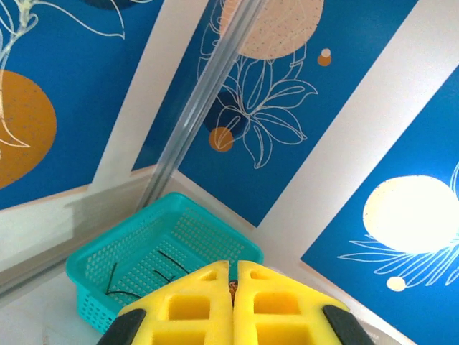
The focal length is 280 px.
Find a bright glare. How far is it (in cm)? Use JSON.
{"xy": [412, 211], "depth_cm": 56.8}
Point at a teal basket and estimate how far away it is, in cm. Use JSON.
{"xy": [174, 237], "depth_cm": 68.1}
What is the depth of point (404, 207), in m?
0.571
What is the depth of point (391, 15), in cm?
51.7
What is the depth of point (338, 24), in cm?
54.8
